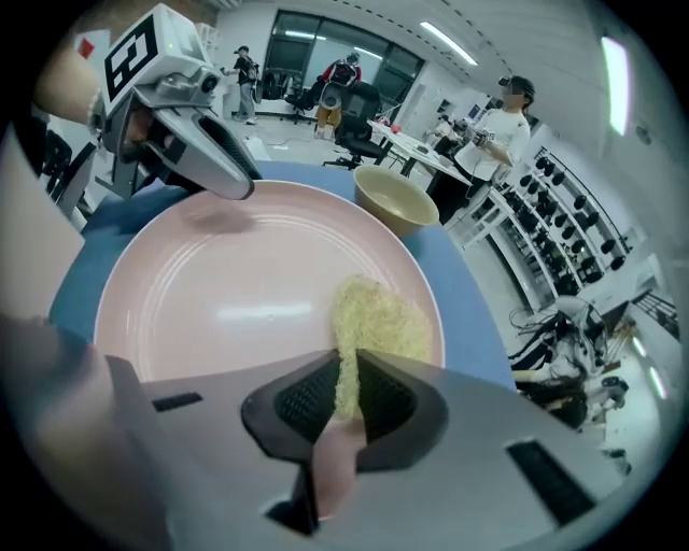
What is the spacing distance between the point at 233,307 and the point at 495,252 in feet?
11.184

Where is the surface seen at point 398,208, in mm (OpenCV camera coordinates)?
(72, -93, 225)

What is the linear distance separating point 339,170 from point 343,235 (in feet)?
0.566

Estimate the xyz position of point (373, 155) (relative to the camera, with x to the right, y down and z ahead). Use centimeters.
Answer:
(24.2, -121.0, 148.2)

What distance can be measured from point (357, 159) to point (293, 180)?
6.328 ft

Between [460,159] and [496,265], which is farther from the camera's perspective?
[496,265]

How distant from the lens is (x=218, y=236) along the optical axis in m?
0.122

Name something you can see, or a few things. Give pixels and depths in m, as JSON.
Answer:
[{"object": "yellow sponge", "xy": [379, 324], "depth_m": 0.116}]

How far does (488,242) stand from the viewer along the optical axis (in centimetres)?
233.0

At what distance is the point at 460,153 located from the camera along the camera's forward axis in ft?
3.080

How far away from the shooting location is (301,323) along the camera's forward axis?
115 mm

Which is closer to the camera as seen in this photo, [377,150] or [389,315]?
[389,315]

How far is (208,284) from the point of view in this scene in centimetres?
10.4

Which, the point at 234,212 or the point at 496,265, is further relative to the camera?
the point at 496,265

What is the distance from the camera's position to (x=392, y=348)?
0.108 metres

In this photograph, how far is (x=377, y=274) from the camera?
0.150 metres

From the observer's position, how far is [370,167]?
0.625ft

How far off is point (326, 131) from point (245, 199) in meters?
3.456
